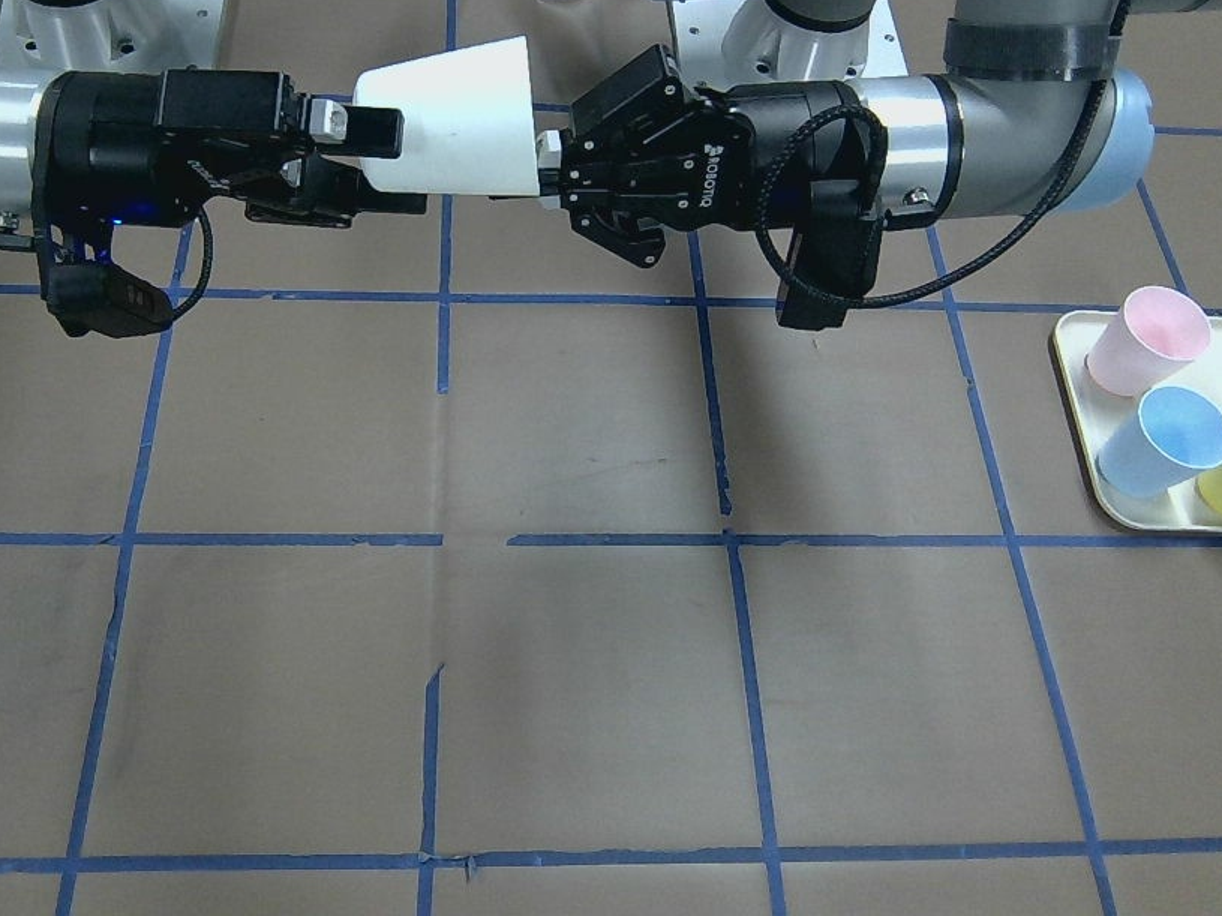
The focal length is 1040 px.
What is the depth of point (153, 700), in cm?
77.8
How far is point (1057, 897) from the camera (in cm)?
74.1
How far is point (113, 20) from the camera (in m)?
1.03
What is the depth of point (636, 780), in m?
0.77
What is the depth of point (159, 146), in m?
0.49
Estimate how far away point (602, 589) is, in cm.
83.5
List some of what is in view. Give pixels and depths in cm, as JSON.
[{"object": "cream white plastic cup", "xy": [470, 129], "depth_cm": 48.1}, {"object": "pink plastic cup", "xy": [1156, 330], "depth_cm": 93.4}, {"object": "cream plastic tray", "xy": [1092, 410], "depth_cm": 93.9}]
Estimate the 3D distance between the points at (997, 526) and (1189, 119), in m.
0.58
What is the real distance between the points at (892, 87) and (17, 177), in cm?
43.2
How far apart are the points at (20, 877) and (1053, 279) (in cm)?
100.6
